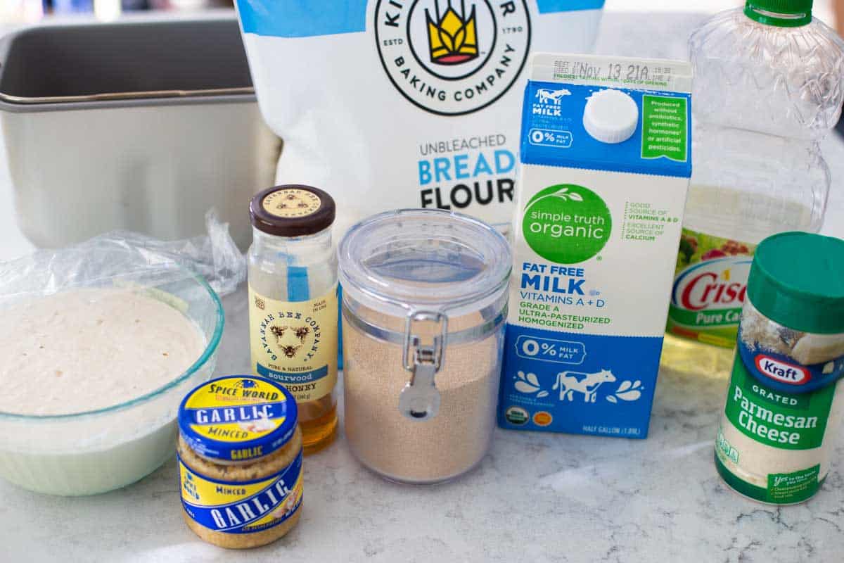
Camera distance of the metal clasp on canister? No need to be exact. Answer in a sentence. The scene depth at the metal clasp on canister is 87 cm.
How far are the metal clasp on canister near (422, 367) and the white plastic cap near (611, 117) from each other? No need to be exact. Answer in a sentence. The segment joining the metal clasp on canister near (422, 367) and the white plastic cap near (611, 117) has a length of 18 cm.
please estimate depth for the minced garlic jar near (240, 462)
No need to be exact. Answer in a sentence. The camera sees the minced garlic jar near (240, 462) at a depth of 84 cm.
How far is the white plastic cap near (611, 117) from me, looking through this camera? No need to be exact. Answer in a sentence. The white plastic cap near (611, 117) has a depth from the camera of 88 cm.
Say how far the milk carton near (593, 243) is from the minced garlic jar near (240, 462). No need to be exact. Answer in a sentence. The Euclidean distance from the milk carton near (593, 243) to the minced garlic jar near (240, 462) measures 25 cm.
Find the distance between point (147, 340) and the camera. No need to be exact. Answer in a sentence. From where the picture was taken, point (147, 340) is about 96 cm away.
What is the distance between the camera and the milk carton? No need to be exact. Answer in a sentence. From the viewpoint of this photo, the milk carton is 90 cm away.
